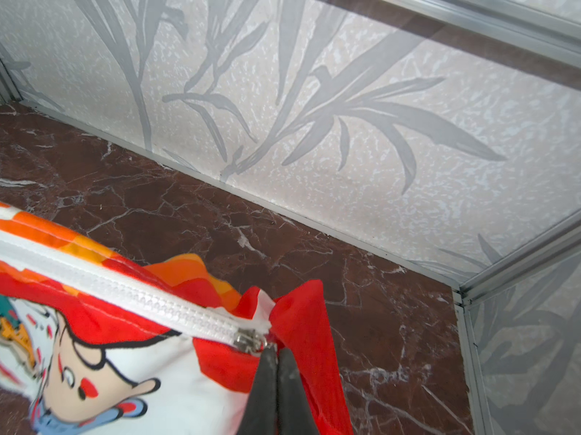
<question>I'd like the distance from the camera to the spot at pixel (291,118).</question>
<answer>17.6 inches</answer>
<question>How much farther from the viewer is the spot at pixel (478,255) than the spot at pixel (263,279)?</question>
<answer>3.0 inches</answer>
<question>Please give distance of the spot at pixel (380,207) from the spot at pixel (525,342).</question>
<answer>12.3 inches</answer>
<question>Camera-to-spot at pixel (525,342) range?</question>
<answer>17.4 inches</answer>
